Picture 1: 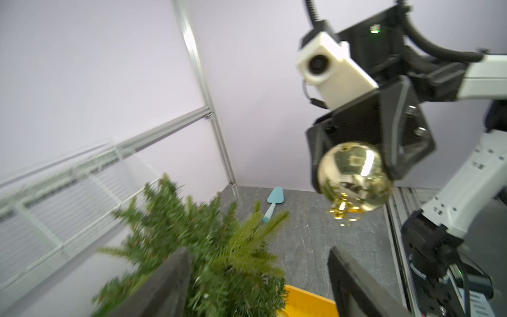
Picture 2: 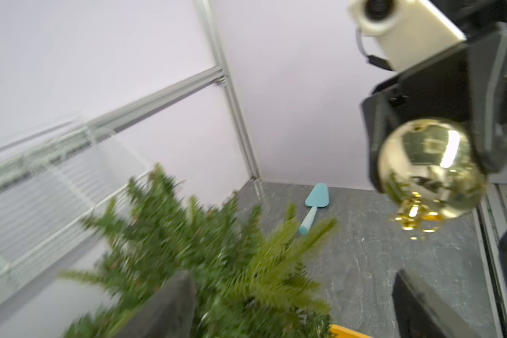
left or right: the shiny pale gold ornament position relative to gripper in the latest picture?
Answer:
right
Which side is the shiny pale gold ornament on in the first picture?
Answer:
right
